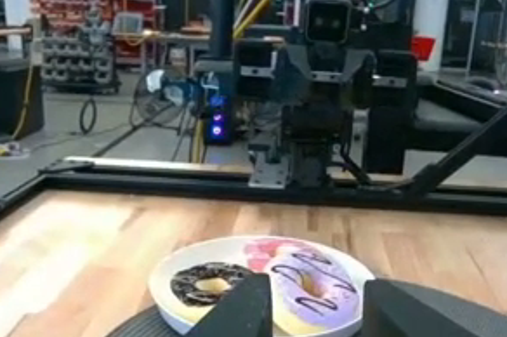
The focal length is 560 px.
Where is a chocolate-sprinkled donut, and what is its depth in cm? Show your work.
Location: (197, 292)
Edges: (174, 293), (251, 271)
Size in pixels = √((251 - 174)² + (293 - 271)²) = 80 px
True size ≈ 7.1 cm
Depth = focal length · true size / size in pixels = 560 · 7.1 / 80 = 49.7 cm
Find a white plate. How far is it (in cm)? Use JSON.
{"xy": [221, 249], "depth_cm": 54.5}
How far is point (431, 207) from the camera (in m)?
0.79
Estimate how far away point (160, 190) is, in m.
0.82
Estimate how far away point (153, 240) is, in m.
0.65
